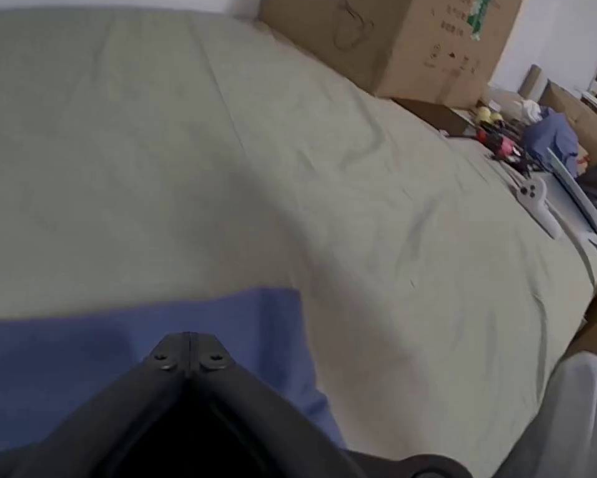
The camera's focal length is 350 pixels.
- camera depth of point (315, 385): 24.1 cm.
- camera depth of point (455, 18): 71.2 cm.
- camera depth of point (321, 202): 38.9 cm.
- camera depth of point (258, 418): 7.3 cm.
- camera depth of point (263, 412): 7.5 cm.
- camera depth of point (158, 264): 25.6 cm.
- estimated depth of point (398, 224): 41.7 cm.
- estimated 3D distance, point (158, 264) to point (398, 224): 27.9 cm.
